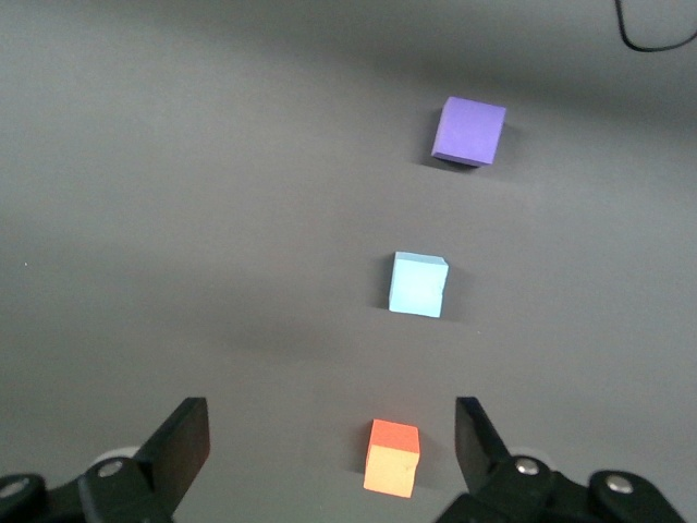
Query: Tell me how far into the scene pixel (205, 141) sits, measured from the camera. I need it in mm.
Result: Approx. 536 millimeters.
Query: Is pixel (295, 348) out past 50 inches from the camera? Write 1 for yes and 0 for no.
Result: 0
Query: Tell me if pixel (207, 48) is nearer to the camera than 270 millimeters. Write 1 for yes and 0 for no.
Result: 0
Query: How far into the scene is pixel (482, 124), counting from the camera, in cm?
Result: Approx. 45.1 centimeters.
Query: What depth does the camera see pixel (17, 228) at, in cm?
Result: Approx. 58.1 centimeters.
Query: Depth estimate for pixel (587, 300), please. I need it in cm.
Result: Approx. 52.4 centimeters.
